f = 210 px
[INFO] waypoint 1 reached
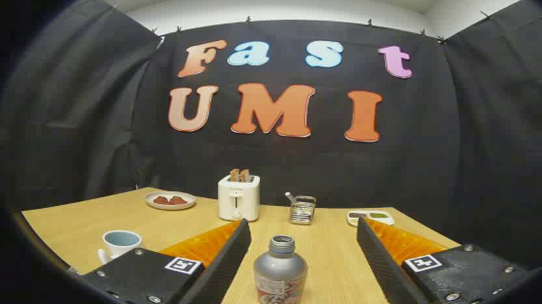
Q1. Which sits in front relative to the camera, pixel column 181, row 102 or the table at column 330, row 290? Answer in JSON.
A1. {"result": "table at column 330, row 290"}

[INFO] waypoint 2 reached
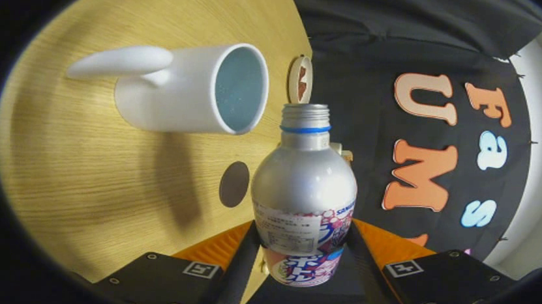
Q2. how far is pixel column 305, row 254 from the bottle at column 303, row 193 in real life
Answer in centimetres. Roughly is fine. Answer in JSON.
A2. {"result_cm": 5}

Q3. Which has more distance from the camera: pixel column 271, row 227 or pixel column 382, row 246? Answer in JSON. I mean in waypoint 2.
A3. {"result": "pixel column 271, row 227"}

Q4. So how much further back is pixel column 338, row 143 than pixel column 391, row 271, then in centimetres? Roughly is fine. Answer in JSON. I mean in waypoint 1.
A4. {"result_cm": 78}

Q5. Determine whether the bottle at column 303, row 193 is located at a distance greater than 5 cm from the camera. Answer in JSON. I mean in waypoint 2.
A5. {"result": true}

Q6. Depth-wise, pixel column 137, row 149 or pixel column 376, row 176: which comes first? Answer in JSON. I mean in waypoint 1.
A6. {"result": "pixel column 376, row 176"}

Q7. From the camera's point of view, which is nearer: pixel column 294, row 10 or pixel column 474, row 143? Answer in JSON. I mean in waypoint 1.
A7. {"result": "pixel column 474, row 143"}

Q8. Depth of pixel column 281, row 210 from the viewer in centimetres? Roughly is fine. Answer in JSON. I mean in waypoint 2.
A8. {"result_cm": 11}

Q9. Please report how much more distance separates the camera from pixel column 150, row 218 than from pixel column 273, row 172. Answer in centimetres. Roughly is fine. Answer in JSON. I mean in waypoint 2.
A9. {"result_cm": 5}

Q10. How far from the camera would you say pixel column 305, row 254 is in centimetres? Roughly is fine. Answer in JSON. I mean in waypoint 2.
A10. {"result_cm": 12}

